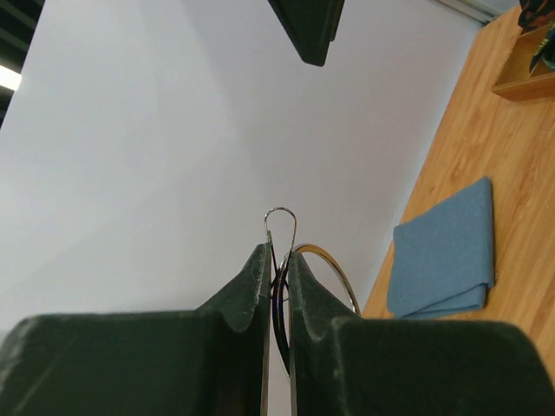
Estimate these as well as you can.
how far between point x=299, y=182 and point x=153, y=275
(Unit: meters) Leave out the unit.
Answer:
0.413
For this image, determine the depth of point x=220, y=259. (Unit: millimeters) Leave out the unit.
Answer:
817
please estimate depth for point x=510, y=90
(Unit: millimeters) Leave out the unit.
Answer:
522
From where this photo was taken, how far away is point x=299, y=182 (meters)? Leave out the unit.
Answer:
0.816
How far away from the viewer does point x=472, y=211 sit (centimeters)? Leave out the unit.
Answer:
53.3
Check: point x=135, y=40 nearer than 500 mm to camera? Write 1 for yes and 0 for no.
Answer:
0
